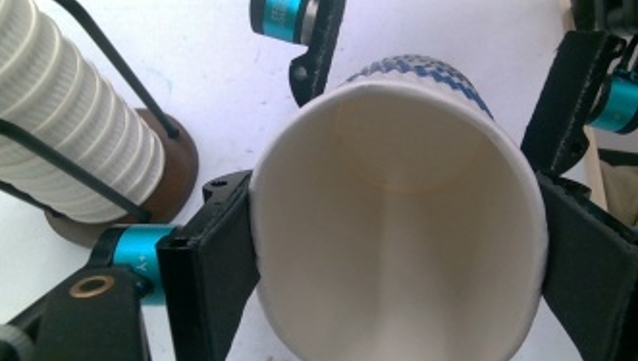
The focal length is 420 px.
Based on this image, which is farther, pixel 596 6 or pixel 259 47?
pixel 259 47

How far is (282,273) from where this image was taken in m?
0.101

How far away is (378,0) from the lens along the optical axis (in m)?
0.352

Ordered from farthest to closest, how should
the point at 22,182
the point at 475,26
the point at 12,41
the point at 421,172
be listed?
the point at 475,26
the point at 22,182
the point at 12,41
the point at 421,172

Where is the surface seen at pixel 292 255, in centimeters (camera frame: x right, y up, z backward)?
(-0.7, -1.9, -10.6)

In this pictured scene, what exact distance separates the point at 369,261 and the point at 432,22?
26.1 cm

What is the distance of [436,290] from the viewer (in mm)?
118

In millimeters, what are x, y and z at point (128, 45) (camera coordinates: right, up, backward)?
(-163, 116, -376)

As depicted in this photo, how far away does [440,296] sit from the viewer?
11.4 centimetres

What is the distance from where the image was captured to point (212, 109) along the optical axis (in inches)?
12.87

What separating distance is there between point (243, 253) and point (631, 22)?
0.378 feet

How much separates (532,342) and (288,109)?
0.221 m

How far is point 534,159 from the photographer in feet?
0.410

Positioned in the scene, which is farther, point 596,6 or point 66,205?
point 66,205

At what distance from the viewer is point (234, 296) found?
0.275ft

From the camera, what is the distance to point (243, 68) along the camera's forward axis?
34.1 cm

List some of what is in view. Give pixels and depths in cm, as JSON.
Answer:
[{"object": "cup", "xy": [398, 253], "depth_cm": 13.8}]

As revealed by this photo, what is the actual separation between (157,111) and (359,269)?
0.208 metres
